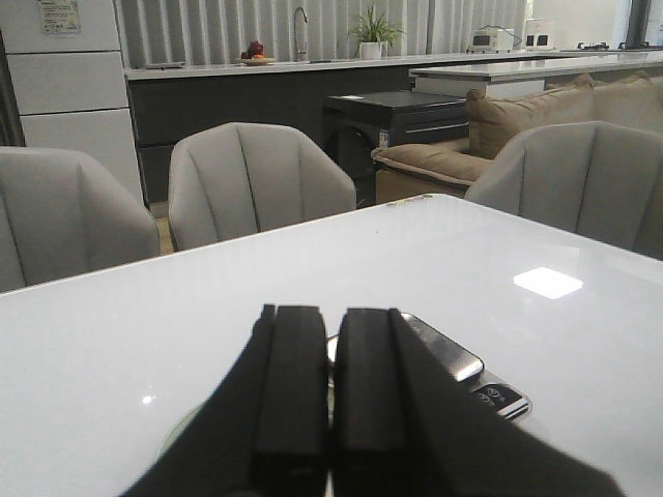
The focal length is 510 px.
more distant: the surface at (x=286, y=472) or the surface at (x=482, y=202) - the surface at (x=482, y=202)
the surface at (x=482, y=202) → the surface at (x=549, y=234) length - 21.9 cm
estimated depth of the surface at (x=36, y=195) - 104.1 cm
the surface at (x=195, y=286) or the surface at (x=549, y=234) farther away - the surface at (x=549, y=234)
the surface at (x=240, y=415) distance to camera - 7.7 cm
